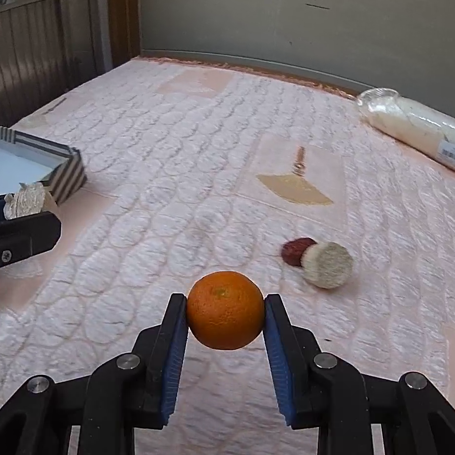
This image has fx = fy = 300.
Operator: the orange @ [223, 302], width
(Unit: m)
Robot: I'd say 0.029 meters.
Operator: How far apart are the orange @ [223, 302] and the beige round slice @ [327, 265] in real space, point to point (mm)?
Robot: roughly 109 millimeters
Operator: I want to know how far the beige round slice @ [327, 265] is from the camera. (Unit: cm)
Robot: 19.1 centimeters.
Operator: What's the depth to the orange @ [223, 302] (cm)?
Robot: The orange @ [223, 302] sits about 10.8 centimeters away.
